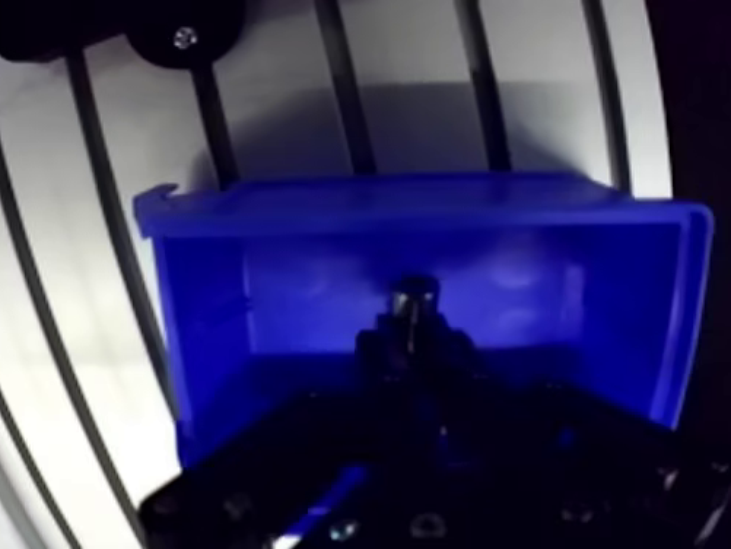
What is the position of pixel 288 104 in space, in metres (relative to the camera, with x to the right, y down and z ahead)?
(-0.027, -0.062, 0.196)

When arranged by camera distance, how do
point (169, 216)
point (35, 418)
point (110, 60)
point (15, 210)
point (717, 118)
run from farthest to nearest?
point (717, 118)
point (35, 418)
point (15, 210)
point (110, 60)
point (169, 216)

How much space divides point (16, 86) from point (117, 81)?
0.158ft

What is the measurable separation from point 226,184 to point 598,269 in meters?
0.14

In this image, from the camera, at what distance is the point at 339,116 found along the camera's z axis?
0.20 meters

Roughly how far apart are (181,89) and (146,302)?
90mm

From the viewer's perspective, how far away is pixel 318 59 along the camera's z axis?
0.627 ft

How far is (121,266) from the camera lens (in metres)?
0.21

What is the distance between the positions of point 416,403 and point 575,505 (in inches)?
1.96

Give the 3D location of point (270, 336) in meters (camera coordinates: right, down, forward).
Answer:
(-0.038, 0.025, 0.221)

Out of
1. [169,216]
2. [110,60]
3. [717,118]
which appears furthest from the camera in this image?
[717,118]

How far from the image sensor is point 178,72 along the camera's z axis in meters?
0.19

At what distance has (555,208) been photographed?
0.456ft

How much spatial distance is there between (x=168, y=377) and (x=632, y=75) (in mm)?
231

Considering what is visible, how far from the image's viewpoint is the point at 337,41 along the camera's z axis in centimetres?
19.4

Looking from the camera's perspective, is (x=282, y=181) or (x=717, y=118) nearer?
(x=282, y=181)

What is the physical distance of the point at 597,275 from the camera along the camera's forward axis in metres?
0.20

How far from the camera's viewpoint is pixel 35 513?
0.843 feet

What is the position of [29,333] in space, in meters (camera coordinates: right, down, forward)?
(-0.152, 0.027, 0.222)

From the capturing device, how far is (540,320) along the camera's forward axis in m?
0.22

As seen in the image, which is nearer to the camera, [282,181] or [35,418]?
[282,181]

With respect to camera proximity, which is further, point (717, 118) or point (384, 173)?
point (717, 118)

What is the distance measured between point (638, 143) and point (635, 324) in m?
0.08
